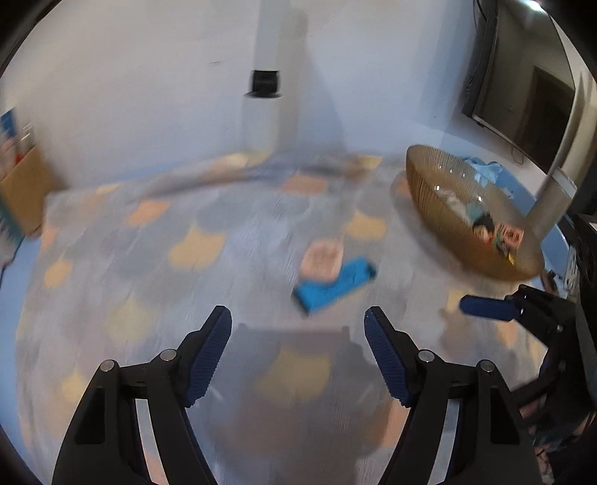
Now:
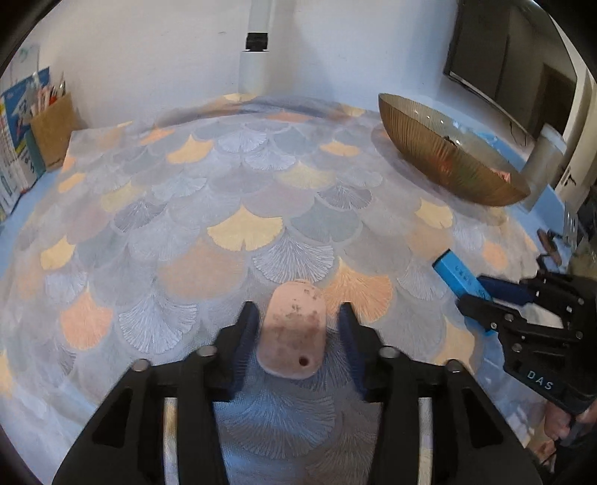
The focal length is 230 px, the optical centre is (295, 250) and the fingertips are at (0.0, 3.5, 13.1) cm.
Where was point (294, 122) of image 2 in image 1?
[313, 195]
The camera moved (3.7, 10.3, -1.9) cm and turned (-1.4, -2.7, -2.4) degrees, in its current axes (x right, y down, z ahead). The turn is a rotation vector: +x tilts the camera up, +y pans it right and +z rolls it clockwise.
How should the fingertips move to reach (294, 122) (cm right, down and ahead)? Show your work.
Match in image 1: (313, 195)
Lens distortion: too large to triangulate
Depth ≈ 27.6 cm
Right of the camera ≈ -0.2 cm
Down from the camera ≈ -17.2 cm
Offset = (right, down, depth) − fingertips = (-0.2, -17.2, 27.6) − (0.0, 3.5, 13.1) = (-0.2, -20.7, 14.5) cm
Between the fingers? no
